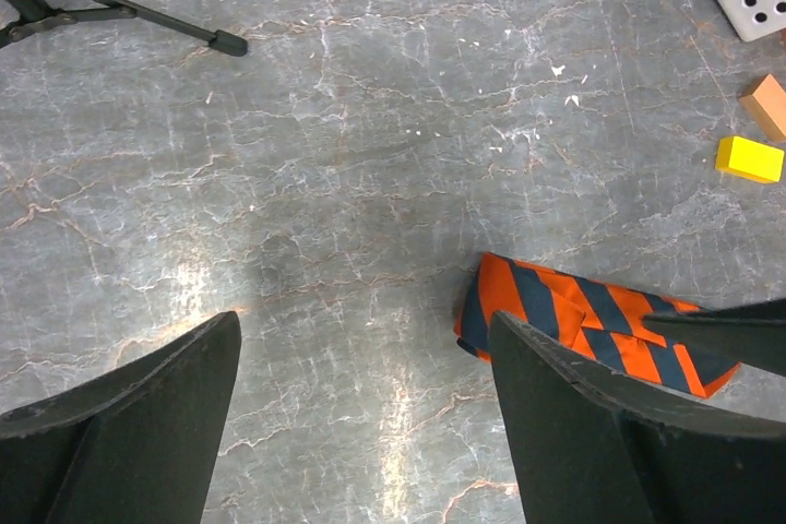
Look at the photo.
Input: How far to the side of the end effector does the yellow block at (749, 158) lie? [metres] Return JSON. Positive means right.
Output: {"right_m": 0.298}
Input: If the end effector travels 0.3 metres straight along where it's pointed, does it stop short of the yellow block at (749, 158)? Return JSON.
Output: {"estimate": false}
